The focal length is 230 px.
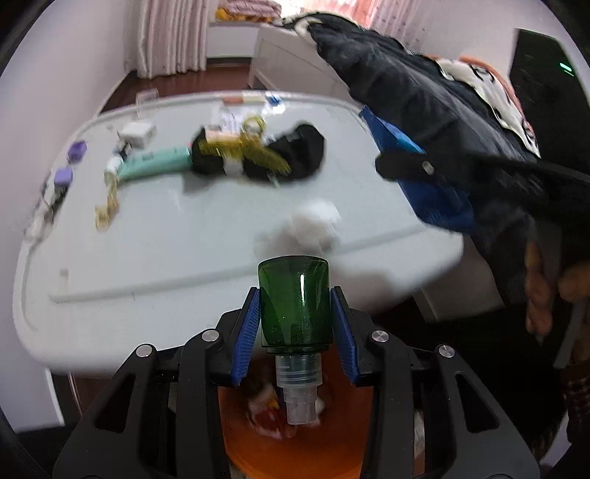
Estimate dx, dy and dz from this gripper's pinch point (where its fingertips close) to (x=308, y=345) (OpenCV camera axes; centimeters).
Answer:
(0.6, 1.5, -3.2)

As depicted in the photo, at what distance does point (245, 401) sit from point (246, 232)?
1.140 feet

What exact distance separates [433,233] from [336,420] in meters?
0.390

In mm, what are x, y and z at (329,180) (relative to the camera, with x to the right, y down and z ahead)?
(45, -81, 301)

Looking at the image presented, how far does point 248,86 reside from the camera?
4.197 feet

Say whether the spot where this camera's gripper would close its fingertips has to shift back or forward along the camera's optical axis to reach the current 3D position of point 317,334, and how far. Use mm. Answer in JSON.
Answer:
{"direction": "back", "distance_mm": 28}

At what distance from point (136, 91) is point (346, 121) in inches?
64.65

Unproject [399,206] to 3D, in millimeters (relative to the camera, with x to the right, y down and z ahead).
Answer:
(153, -50, 309)

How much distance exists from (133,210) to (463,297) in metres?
0.597

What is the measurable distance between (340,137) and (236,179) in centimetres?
22.3

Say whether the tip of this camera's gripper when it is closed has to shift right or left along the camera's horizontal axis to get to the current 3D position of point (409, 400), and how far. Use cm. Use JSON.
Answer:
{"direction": "right", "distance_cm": 3.1}

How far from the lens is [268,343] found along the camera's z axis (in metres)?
0.103

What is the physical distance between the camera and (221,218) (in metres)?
0.229

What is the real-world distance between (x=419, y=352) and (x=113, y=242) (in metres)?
0.265

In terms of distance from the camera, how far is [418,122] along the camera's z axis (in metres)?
0.379

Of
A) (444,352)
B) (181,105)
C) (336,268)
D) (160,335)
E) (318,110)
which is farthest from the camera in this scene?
(318,110)

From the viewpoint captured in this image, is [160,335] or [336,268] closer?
[160,335]

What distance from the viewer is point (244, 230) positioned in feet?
0.745

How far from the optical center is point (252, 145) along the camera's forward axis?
239mm

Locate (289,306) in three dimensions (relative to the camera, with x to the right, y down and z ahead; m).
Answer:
(-0.003, 0.032, 0.105)

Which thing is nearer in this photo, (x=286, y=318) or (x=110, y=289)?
(x=286, y=318)

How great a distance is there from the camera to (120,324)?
14.3 cm

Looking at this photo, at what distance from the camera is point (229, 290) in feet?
0.622

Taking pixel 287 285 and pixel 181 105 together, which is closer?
pixel 287 285

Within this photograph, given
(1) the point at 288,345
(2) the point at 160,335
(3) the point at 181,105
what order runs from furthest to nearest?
(3) the point at 181,105, (2) the point at 160,335, (1) the point at 288,345

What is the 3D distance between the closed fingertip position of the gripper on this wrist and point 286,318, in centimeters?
2.8

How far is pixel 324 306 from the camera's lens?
0.357ft
